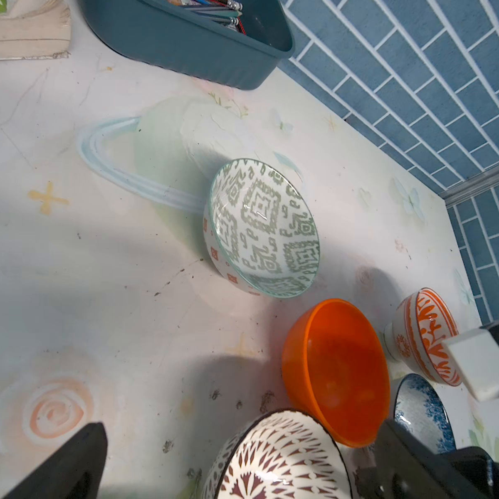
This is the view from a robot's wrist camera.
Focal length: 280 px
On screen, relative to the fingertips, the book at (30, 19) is higher.
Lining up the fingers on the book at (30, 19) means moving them 145 mm to the left and 144 mm up.
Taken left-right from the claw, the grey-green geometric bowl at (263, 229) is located 24 mm to the right.
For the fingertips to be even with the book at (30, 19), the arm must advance 185 mm.
